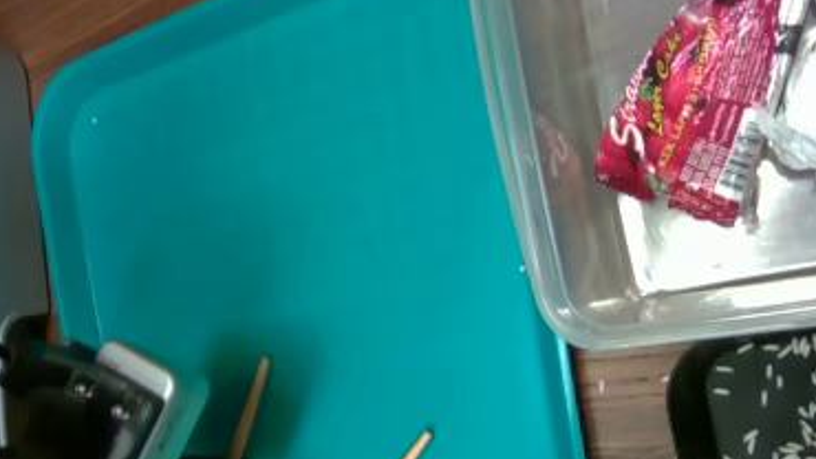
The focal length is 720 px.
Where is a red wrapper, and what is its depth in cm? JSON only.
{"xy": [680, 144], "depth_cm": 27.1}
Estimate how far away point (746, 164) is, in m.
0.266
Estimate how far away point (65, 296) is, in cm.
43.0
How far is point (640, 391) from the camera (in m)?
0.305
